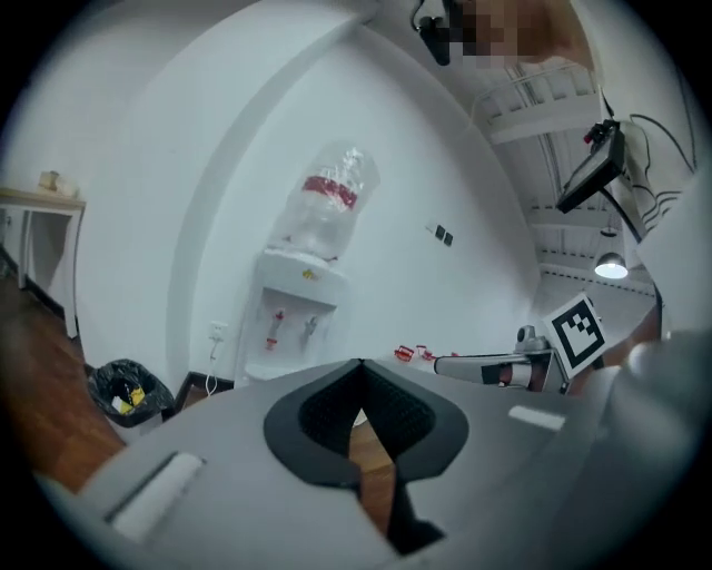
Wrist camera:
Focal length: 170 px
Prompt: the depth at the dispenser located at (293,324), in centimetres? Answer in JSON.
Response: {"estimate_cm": 52.5}

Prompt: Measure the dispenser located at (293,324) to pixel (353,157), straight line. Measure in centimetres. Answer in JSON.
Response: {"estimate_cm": 61.5}

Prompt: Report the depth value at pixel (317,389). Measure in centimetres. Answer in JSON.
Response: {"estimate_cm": 7.3}

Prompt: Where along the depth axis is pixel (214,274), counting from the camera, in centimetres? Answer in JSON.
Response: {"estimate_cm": 60.9}

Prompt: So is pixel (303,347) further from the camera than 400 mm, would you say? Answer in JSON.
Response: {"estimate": true}

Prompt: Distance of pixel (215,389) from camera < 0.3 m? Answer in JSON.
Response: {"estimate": false}

